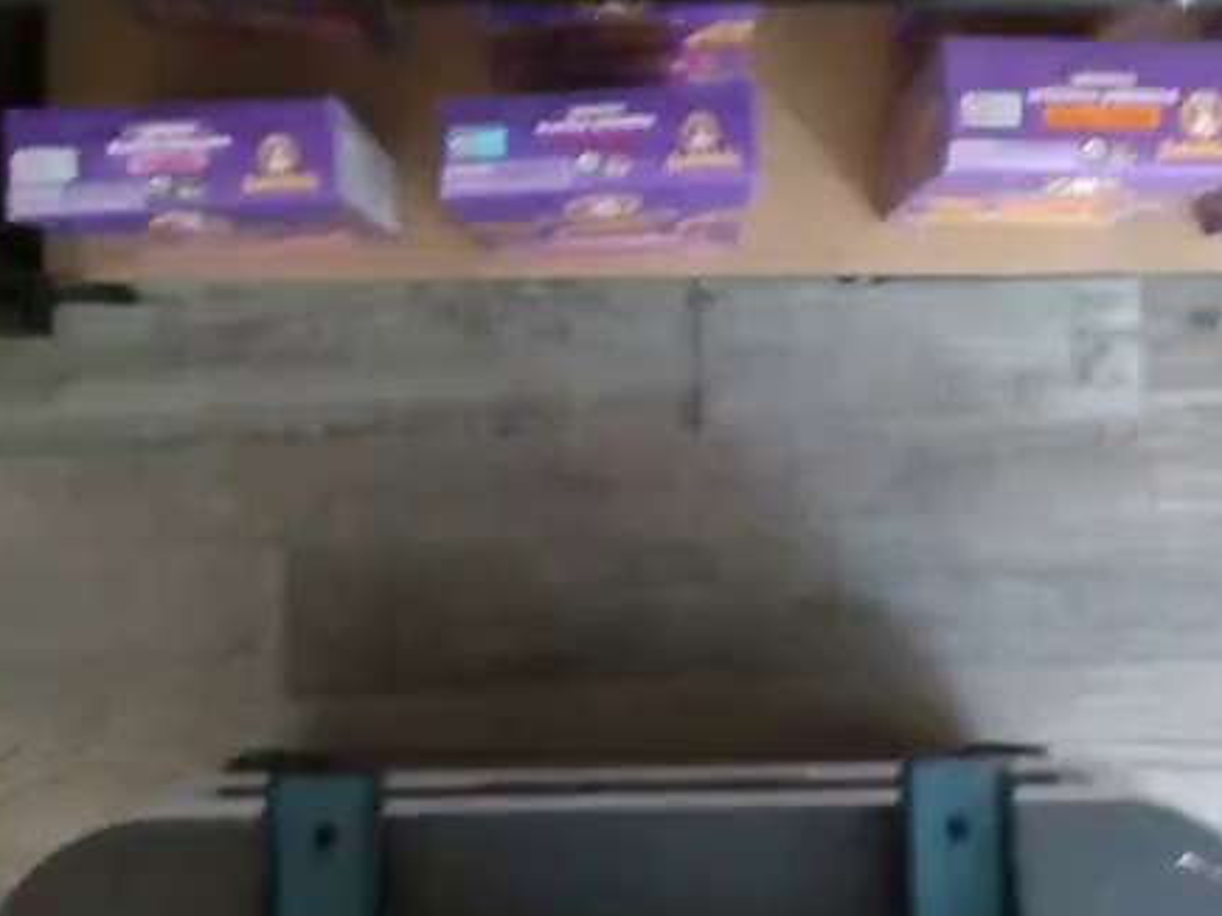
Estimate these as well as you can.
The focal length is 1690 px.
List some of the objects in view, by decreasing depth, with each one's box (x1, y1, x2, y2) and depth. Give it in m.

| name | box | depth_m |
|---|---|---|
| purple snack box | [486, 0, 761, 93] | 0.849 |
| purple snack box | [441, 81, 758, 250] | 0.732 |
| purple snack box | [3, 98, 399, 239] | 0.728 |

